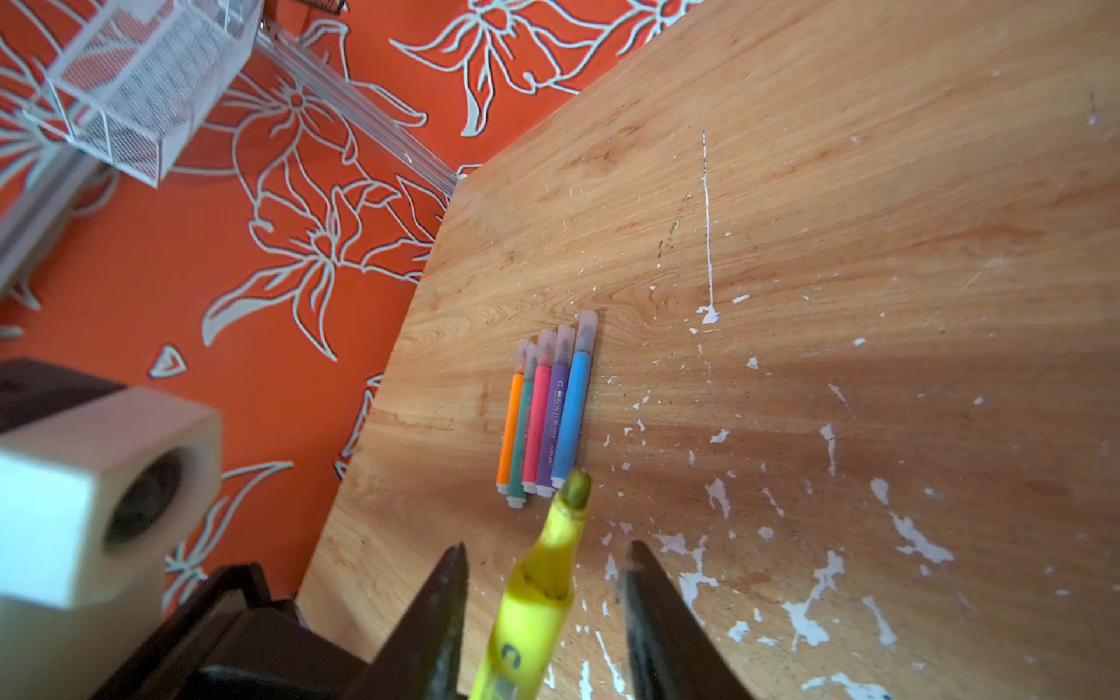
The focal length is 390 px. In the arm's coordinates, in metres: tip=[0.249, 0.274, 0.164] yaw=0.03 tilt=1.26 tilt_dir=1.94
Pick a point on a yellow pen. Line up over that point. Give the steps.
Yellow pen: at (538, 596)
Spot straight below the gripper: (542, 562)
Gap right in the image ≈ 0.005 m
Gap up in the image ≈ -0.007 m
Image right, in the arm's axes = (cos(yaw), sin(yaw)) = (cos(0.03), sin(0.03)) = (1.000, 0.030)
Image up, in the arm's axes = (-sin(yaw), cos(yaw)) = (-0.030, 1.000)
Move = gap right × image right + gap up × image up = 0.005 × (1.000, 0.030) + (-0.007) × (-0.030, 1.000) = (0.005, -0.007) m
Goal = tip + move = (0.249, 0.274) + (0.005, -0.007) = (0.254, 0.267) m
Distance to move = √(0.005² + (-0.007)²) = 0.009 m
Lined up already (within 0.02 m)? 0.009 < 0.02, so yes
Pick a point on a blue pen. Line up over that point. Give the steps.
Blue pen: at (588, 322)
Spot straight below the gripper: (542, 562)
Gap right in the image ≈ -0.081 m (measured in the arm's xy plane; from this camera angle, the point appears right of the landing spot)
Gap up in the image ≈ 0.195 m
Image right, in the arm's axes = (cos(yaw), sin(yaw)) = (cos(0.03), sin(0.03)) = (1.000, 0.030)
Image up, in the arm's axes = (-sin(yaw), cos(yaw)) = (-0.030, 1.000)
Move = gap right × image right + gap up × image up = -0.081 × (1.000, 0.030) + 0.195 × (-0.030, 1.000) = (-0.087, 0.193) m
Goal = tip + move = (0.249, 0.274) + (-0.087, 0.193) = (0.162, 0.467) m
Distance to move = √((-0.087)² + 0.193²) = 0.212 m
Lined up already (within 0.02 m)? 0.212 ≥ 0.02, so no
